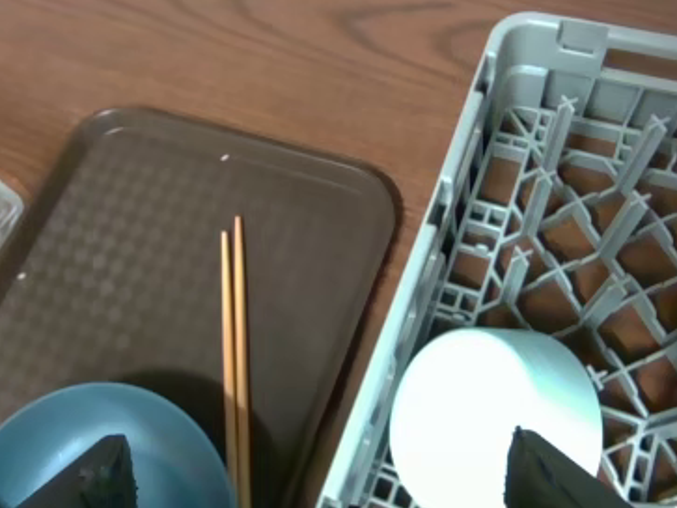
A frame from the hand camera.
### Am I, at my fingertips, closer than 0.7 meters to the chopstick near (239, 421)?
Yes

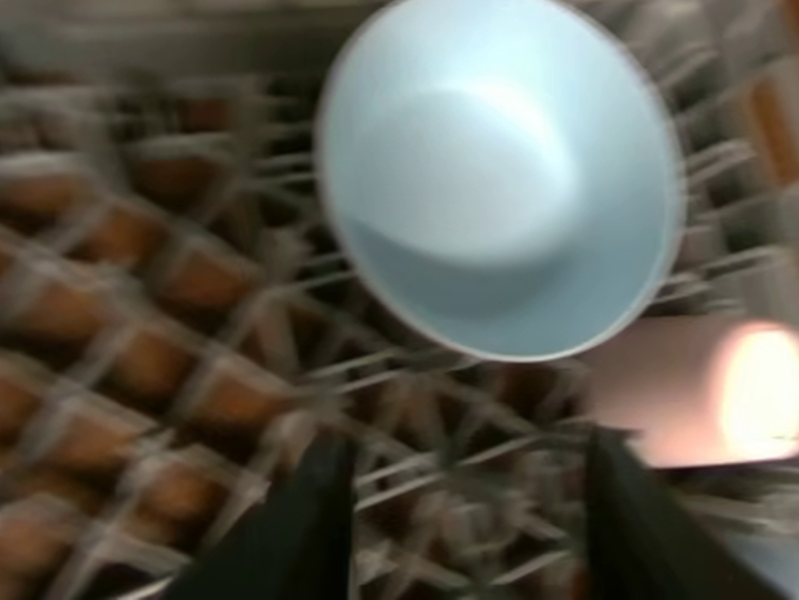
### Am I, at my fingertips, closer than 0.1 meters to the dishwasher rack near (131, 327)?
No

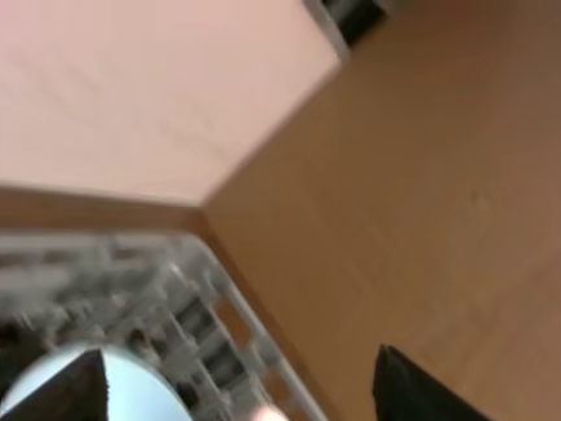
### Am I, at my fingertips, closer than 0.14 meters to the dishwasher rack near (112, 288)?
No

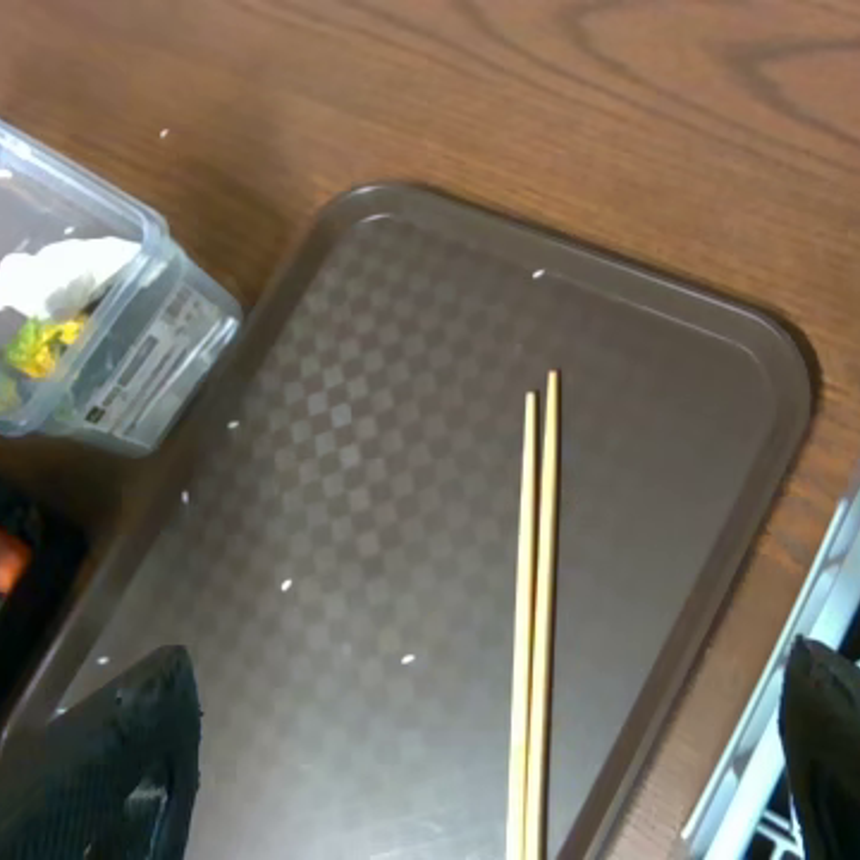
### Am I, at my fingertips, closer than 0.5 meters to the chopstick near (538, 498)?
Yes

